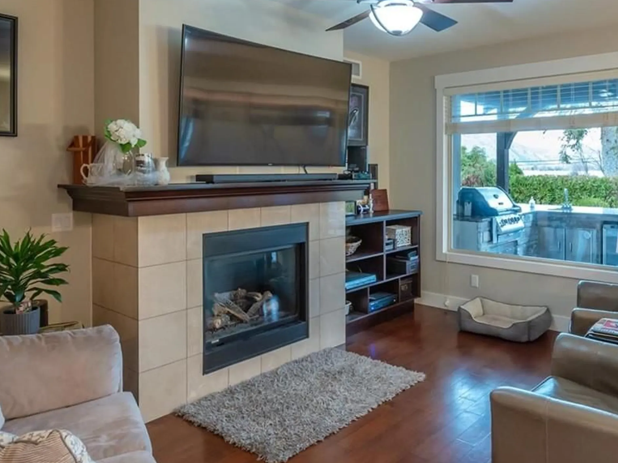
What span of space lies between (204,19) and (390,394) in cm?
260

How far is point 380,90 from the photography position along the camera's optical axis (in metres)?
5.12

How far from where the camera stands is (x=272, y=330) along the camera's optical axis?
12.0 ft

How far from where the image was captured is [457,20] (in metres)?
3.64

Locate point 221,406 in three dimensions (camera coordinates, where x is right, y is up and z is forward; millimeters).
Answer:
(-459, -984, 3127)

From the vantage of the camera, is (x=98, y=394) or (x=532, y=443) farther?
(x=98, y=394)

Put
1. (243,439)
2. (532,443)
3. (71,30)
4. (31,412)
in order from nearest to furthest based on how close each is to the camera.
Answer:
(532,443) → (31,412) → (243,439) → (71,30)

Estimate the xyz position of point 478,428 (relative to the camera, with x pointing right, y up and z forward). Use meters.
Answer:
(0.94, -1.05, 2.71)

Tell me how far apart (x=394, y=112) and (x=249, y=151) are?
7.45ft

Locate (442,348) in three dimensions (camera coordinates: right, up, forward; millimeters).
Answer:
(1068, -893, 3895)

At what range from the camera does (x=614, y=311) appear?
3028 mm

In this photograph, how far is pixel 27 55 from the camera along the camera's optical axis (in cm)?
311

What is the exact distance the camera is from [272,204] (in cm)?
348

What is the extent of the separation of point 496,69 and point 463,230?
1.59 m

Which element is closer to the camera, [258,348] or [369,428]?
[369,428]

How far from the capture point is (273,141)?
11.7ft

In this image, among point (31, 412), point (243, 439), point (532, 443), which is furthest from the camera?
point (243, 439)

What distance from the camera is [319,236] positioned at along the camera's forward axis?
3.87m

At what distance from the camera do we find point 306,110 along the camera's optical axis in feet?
12.1

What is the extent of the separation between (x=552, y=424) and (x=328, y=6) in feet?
9.99

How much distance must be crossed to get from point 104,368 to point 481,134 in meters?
3.70

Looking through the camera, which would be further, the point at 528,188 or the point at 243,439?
the point at 528,188

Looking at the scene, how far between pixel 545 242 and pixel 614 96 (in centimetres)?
140
